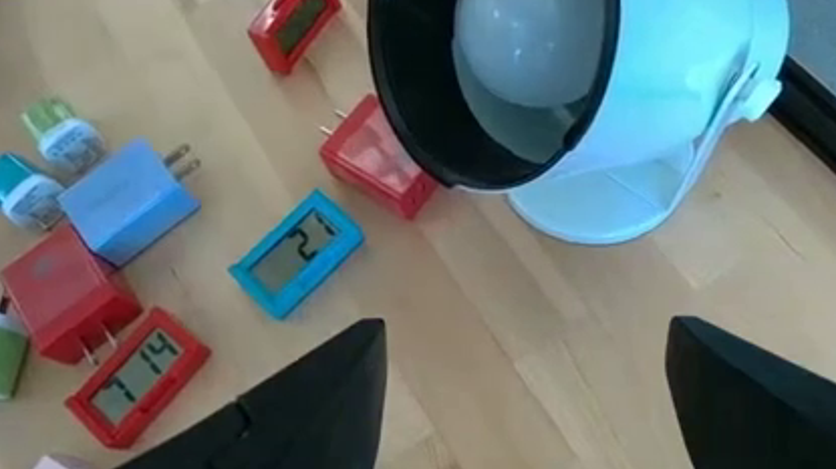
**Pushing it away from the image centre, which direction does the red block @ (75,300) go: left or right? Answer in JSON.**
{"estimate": "left"}

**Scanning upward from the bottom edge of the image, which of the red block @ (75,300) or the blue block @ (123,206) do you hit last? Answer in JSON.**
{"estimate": "the blue block"}

